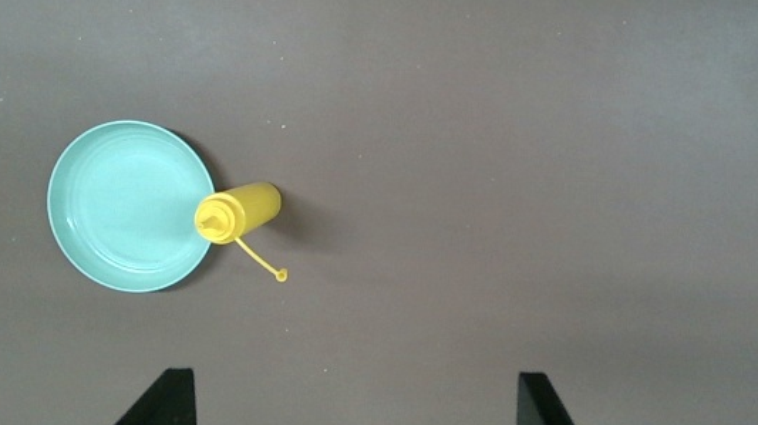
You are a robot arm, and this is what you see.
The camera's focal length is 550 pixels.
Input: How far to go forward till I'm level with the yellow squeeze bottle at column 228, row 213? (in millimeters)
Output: 331
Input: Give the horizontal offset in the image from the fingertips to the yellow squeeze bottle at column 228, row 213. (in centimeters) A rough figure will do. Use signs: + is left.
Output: 14
